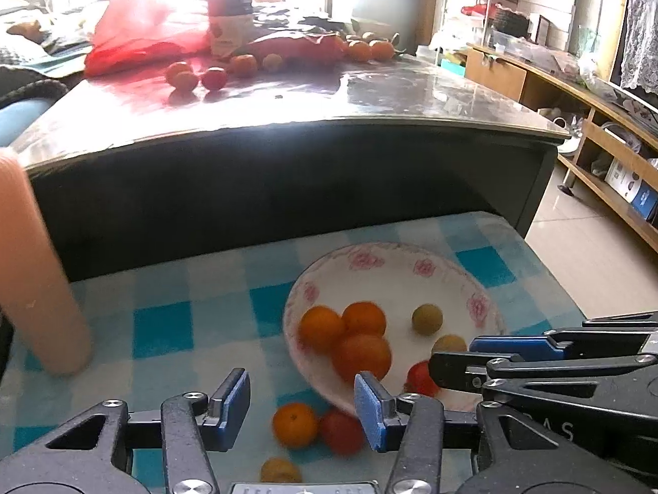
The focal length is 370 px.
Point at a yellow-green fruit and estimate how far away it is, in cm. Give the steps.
Pixel: (426, 319)
Endpoints: (427, 303), (427, 335)
Size in the image = 335 − 303 = 32 px
Real size ≈ 2.7 cm
Distance from the camera = focal length × real size / size in the image = 370 × 2.7 / 32 = 31.2 cm
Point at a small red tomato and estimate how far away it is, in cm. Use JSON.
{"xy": [340, 430], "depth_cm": 23.1}
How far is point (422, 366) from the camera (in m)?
0.257
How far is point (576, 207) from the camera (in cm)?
105.4
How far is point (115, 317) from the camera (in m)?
0.315
